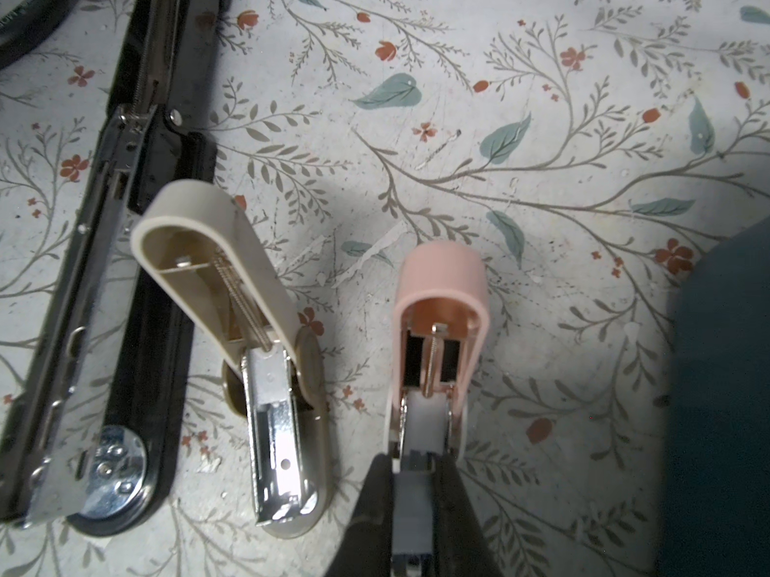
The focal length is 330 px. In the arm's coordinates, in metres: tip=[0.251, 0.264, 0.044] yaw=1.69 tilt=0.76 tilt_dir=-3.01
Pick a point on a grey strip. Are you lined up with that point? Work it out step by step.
Grey strip: at (408, 507)
Spot straight below the gripper: (412, 452)
Offset right in the image ≈ 0.000 m
Offset up in the image ≈ -0.003 m
Image right, in the arm's axes = (cos(yaw), sin(yaw)) = (cos(1.69), sin(1.69)) = (-0.119, 0.993)
Image up, in the arm's axes = (-sin(yaw), cos(yaw)) = (-0.993, -0.119)
Move = offset right × image right + offset up × image up = 0.000 × (-0.119, 0.993) + (-0.003) × (-0.993, -0.119) = (0.003, 0.000) m
New position = tip + move = (0.251, 0.264) + (0.003, 0.000) = (0.254, 0.264) m
Distance to move = √(0.003² + 0.000²) = 0.003 m
Lined up (within 0.02 m)? 0.003 < 0.02, so yes
